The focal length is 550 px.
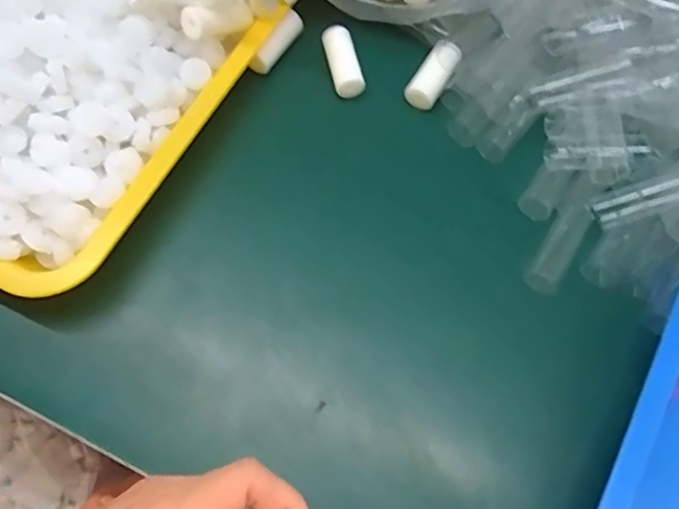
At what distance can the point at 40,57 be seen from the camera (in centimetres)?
32.6

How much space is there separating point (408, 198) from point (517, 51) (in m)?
0.120

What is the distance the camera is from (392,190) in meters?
0.374

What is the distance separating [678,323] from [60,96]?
378 mm

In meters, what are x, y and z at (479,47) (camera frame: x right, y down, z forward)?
(0.097, -0.143, 0.383)

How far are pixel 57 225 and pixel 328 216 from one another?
0.166 meters

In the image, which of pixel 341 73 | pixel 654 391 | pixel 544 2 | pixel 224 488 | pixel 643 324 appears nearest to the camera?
pixel 224 488

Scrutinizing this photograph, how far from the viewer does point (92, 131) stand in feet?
1.104

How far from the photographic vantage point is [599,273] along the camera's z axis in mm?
334

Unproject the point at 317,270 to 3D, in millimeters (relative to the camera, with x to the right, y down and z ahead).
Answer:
(-14, 10, 354)

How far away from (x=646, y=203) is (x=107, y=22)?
1.161 ft

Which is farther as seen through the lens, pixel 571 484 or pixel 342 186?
pixel 342 186

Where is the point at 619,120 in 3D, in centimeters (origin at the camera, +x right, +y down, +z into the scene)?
(17.5, -8.4, 34.6)

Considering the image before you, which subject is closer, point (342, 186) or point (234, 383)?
point (234, 383)

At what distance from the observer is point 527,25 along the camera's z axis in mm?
363

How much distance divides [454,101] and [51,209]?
27.1 cm

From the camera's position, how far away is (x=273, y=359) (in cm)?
32.8

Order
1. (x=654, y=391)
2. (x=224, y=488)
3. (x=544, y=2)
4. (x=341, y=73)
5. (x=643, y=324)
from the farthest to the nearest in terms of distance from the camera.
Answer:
(x=341, y=73), (x=544, y=2), (x=643, y=324), (x=654, y=391), (x=224, y=488)

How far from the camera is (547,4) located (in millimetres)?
354

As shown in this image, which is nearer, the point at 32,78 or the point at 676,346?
the point at 676,346

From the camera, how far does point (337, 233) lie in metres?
0.363

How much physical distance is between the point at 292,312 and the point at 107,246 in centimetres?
11.4

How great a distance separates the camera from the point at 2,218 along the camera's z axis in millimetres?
316
